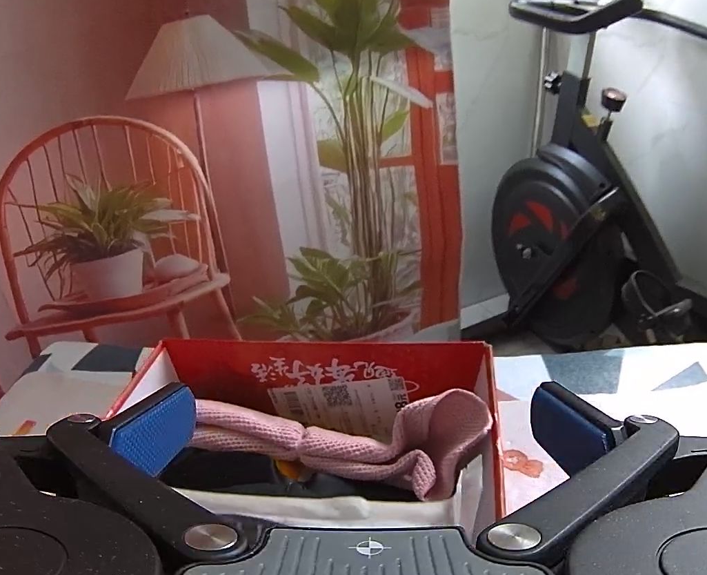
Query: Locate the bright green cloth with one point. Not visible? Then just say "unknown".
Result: unknown
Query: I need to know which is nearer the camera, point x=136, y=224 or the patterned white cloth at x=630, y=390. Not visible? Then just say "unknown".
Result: The patterned white cloth at x=630, y=390.
